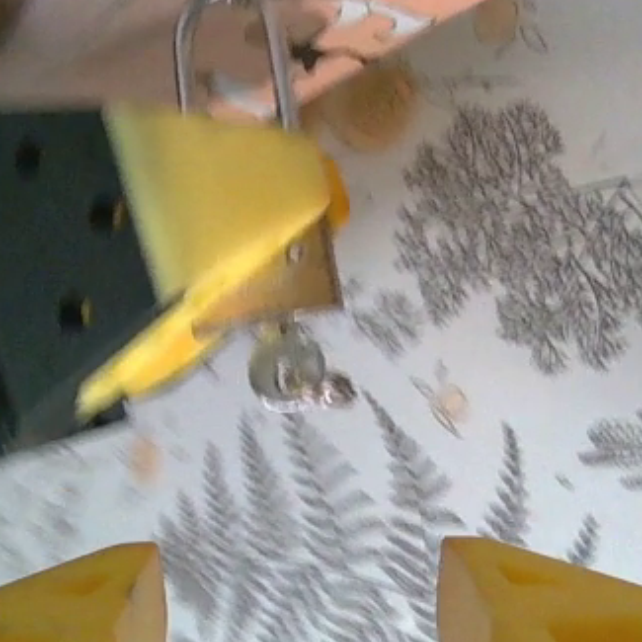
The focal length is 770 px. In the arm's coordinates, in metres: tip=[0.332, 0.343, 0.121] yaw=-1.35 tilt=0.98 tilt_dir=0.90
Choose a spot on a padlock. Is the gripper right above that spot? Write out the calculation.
Padlock: pixel (291, 285)
Going straight down, the gripper lands at: (624, 533)
Gap right in the picture ≈ -0.027 m
Gap up in the picture ≈ 0.048 m
Picture right, in the arm's axes = (cos(yaw), sin(yaw)) = (cos(-1.35), sin(-1.35)) = (0.219, -0.976)
Picture up, in the arm's axes = (-sin(yaw), cos(yaw)) = (0.976, 0.219)
Move = gap right × picture right + gap up × picture up = -0.027 × (0.219, -0.976) + 0.048 × (0.976, 0.219) = (0.041, 0.037) m
New position = tip + move = (0.332, 0.343) + (0.041, 0.037) = (0.373, 0.380) m
Length of the move = √(0.041² + 0.037²) = 0.055 m
Lined up (within 0.02 m)? 0.055 ≥ 0.02, so no
